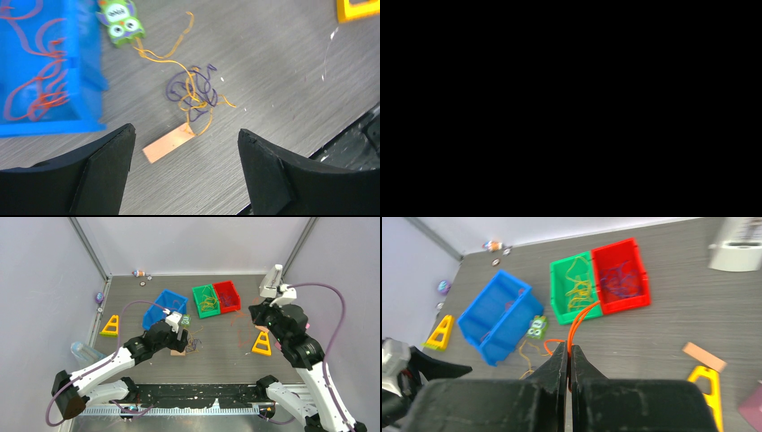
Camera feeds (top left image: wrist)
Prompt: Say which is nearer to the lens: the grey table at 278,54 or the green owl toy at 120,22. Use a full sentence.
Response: Between the grey table at 278,54 and the green owl toy at 120,22, the one more in the foreground is the green owl toy.

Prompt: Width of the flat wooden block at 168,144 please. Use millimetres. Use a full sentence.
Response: The width across the flat wooden block at 168,144 works out to 25 millimetres.

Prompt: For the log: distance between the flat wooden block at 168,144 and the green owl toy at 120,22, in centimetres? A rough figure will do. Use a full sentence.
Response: As the crow flies, the flat wooden block at 168,144 to the green owl toy at 120,22 is 19 centimetres.

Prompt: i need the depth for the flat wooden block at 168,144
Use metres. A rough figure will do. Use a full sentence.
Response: The flat wooden block at 168,144 is at a depth of 0.28 metres.

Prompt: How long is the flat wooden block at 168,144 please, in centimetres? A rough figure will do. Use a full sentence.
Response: Physically, the flat wooden block at 168,144 is about 8 centimetres in length.

